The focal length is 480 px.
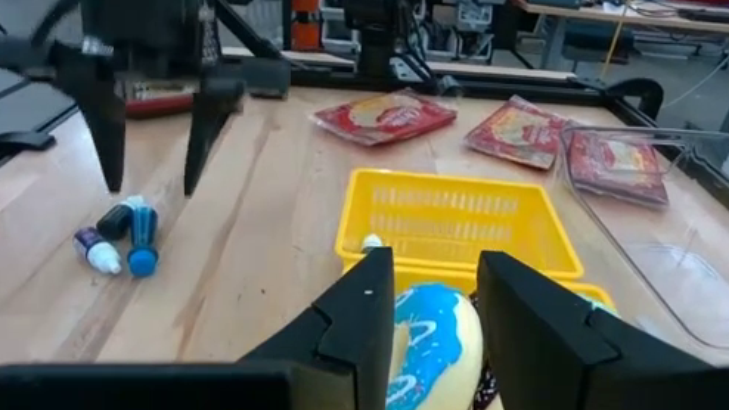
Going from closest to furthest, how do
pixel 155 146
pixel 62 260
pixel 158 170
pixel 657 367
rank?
pixel 657 367
pixel 62 260
pixel 158 170
pixel 155 146

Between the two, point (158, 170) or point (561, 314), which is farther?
point (158, 170)

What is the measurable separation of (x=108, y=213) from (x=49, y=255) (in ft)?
0.155

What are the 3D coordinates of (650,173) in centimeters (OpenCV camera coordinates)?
(30.5, -3.4, 49.7)

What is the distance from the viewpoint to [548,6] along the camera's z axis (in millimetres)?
1960

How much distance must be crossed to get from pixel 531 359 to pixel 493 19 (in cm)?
228.7

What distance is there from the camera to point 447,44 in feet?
7.211

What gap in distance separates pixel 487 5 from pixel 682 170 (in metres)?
1.741

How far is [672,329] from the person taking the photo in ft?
1.078

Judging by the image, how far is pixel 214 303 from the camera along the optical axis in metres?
0.325

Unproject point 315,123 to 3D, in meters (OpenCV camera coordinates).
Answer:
(-0.059, -0.099, 0.585)

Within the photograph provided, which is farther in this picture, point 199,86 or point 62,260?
point 62,260

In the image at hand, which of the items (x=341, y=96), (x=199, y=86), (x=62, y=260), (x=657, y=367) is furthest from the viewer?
(x=341, y=96)

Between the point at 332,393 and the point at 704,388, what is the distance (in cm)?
3.3

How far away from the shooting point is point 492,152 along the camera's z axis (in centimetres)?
53.0

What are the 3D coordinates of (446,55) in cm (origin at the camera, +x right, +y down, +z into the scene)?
(38.3, -69.6, 220.3)

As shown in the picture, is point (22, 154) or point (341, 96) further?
point (341, 96)

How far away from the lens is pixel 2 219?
38.7cm

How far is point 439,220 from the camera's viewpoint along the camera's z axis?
15.05 inches

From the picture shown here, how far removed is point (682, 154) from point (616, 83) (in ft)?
0.700

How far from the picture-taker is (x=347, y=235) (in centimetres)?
31.8

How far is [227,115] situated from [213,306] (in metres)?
0.129

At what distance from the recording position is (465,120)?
0.627 m
